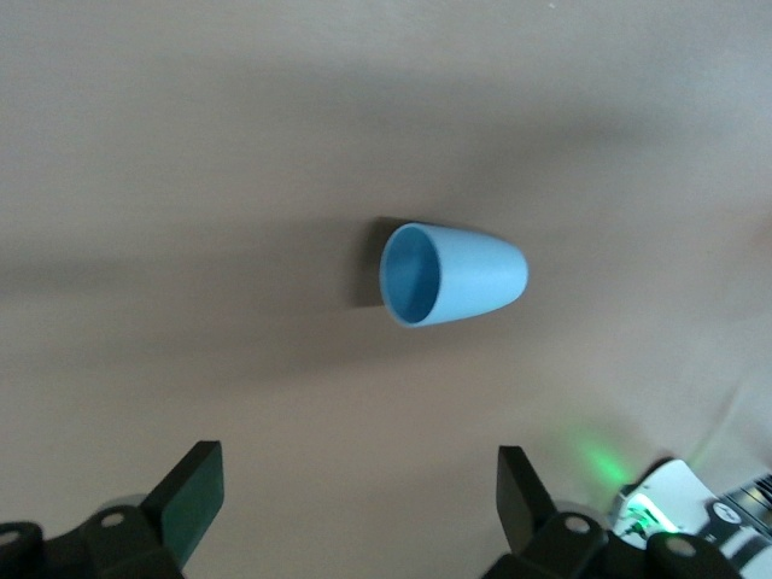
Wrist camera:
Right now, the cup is 0.182 meters from the gripper tips.
